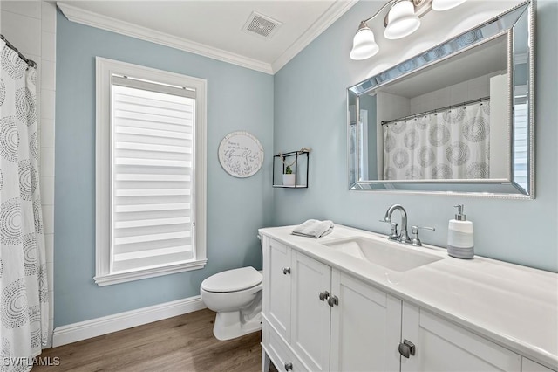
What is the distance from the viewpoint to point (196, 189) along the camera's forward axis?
7.13 ft

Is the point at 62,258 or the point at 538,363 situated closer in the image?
the point at 538,363

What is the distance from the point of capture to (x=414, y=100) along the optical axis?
1209 millimetres

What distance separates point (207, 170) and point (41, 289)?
141 centimetres

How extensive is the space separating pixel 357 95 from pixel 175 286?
2.16 metres

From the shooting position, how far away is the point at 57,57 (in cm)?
171

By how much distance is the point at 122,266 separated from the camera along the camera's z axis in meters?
1.91

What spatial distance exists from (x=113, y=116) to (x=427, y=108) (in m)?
2.19

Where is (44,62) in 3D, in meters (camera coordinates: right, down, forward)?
(-1.66, -0.87, 1.66)

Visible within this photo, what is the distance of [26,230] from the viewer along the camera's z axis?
144cm

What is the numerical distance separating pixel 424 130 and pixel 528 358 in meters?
0.97

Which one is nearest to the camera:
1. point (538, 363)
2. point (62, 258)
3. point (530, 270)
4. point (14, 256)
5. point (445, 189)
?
point (538, 363)

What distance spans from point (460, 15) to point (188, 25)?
6.10ft

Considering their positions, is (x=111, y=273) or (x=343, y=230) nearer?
(x=343, y=230)

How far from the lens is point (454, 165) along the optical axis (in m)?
1.04

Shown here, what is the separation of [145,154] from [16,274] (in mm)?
1070

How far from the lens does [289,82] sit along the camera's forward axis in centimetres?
229

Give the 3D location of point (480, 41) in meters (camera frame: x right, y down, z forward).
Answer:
(0.81, -0.58, 0.94)

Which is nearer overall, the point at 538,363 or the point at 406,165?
the point at 538,363

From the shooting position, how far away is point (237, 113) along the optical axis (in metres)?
2.38

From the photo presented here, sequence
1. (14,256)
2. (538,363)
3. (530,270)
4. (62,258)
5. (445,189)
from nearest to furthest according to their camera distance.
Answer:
(538,363)
(530,270)
(445,189)
(14,256)
(62,258)

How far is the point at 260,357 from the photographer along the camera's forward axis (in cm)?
160

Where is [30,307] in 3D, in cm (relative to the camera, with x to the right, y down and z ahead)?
(-158, 77, 149)
